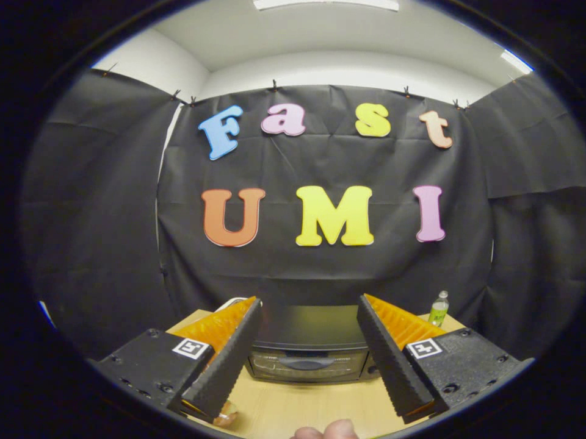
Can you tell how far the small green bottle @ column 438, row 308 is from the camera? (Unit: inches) 16.6 inches
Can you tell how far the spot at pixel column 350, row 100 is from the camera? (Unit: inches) 34.9 inches
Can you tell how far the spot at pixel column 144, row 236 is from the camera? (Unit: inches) 31.3 inches
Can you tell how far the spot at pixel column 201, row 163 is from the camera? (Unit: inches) 36.5 inches
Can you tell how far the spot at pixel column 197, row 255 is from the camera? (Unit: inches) 33.6 inches
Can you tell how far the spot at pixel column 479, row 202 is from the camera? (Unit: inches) 27.3 inches
